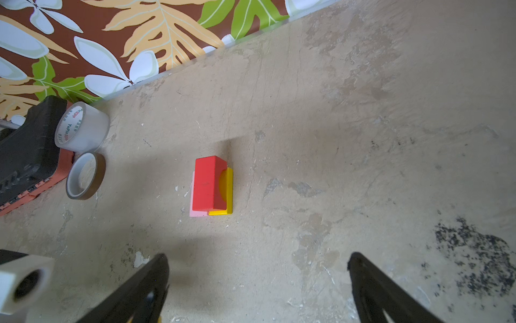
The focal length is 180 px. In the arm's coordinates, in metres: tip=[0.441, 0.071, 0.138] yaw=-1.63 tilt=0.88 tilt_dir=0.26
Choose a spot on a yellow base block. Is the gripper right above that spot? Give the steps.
Yellow base block: at (229, 193)
Where the gripper would land: (295, 247)
Gap right in the image ≈ -0.080 m
Gap up in the image ≈ 0.060 m
Image right, in the arm's axes = (cos(yaw), sin(yaw)) = (cos(-1.63), sin(-1.63)) = (-0.059, -0.998)
Image up, in the arm's axes = (-sin(yaw), cos(yaw)) = (0.998, -0.059)
Move = gap right × image right + gap up × image up = -0.080 × (-0.059, -0.998) + 0.060 × (0.998, -0.059) = (0.065, 0.076) m
Target = tip + move = (0.441, 0.071) + (0.065, 0.076) = (0.506, 0.147) m
Distance to move = √(0.065² + 0.076²) = 0.100 m
Lined up (within 0.02 m)? 0.100 ≥ 0.02, so no
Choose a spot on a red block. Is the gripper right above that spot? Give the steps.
Red block: at (208, 183)
Where the gripper would land: (295, 247)
Gap right in the image ≈ -0.089 m
Gap up in the image ≈ 0.066 m
Image right, in the arm's axes = (cos(yaw), sin(yaw)) = (cos(-1.63), sin(-1.63)) = (-0.059, -0.998)
Image up, in the arm's axes = (-sin(yaw), cos(yaw)) = (0.998, -0.059)
Move = gap right × image right + gap up × image up = -0.089 × (-0.059, -0.998) + 0.066 × (0.998, -0.059) = (0.071, 0.085) m
Target = tip + move = (0.441, 0.071) + (0.071, 0.085) = (0.512, 0.156) m
Distance to move = √(0.071² + 0.085²) = 0.111 m
Lined up (within 0.02 m)? 0.111 ≥ 0.02, so no
